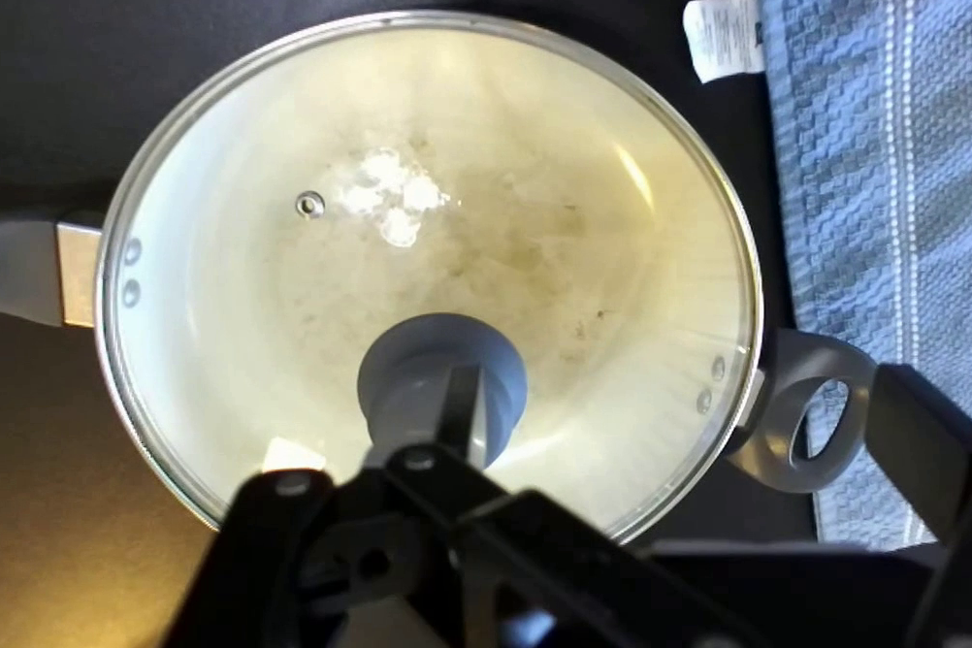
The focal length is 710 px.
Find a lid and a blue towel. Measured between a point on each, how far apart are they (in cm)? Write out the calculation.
Lid: pixel (423, 165), depth: about 32.4 cm
Blue towel: pixel (966, 82), depth: about 33.3 cm
Gap in the image plane: about 25.6 cm
Depth gap = 33.3 - 32.4 = 0.9 cm
Total distance = sqrt(gap in the image plane^2 + depth gap^2) = sqrt(25.6^2 + 0.9^2) = 25.6 cm
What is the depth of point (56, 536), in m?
0.395
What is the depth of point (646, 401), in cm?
36.3
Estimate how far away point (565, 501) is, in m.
0.373
